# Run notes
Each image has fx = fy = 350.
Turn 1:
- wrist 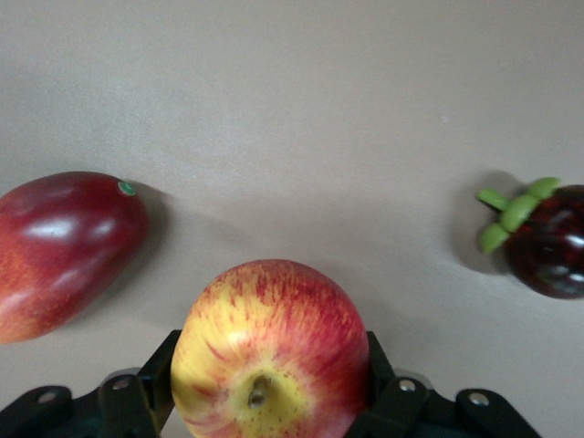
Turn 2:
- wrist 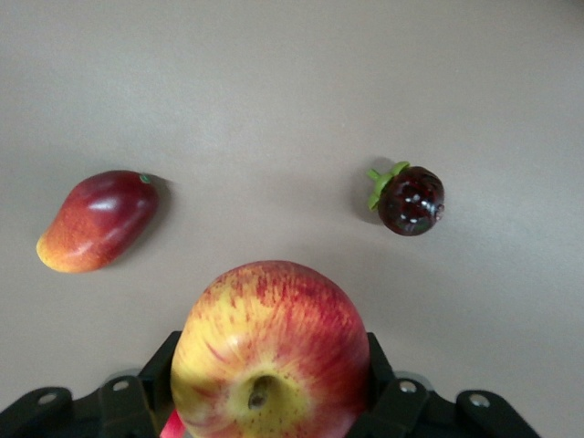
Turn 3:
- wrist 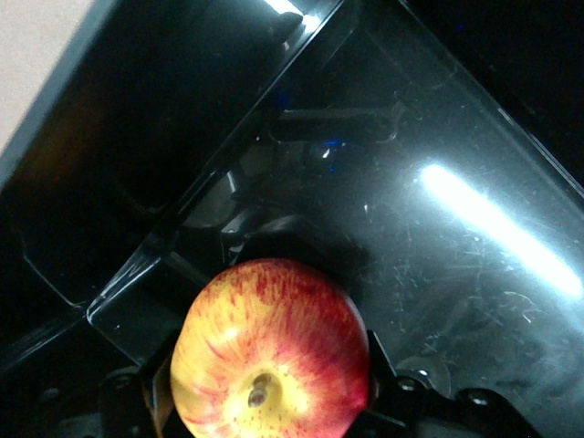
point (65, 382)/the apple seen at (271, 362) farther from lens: Point (65, 382).
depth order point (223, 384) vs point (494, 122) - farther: Point (494, 122).
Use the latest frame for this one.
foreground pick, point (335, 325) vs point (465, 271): Point (335, 325).
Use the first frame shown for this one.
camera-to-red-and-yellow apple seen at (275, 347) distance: 11.0 centimetres.
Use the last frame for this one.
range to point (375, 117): 15.0 centimetres.
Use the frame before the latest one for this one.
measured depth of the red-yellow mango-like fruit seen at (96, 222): 29.3 centimetres.
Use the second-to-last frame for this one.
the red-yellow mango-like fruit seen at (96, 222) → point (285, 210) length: 16.6 centimetres.
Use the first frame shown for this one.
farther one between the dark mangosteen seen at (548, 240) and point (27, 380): Point (27, 380).
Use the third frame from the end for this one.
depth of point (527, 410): 23.4 centimetres.
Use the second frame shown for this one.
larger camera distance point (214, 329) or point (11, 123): Point (11, 123).
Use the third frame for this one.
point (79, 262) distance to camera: 14.0 centimetres.
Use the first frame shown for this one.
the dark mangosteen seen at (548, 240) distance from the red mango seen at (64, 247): 23.8 centimetres.
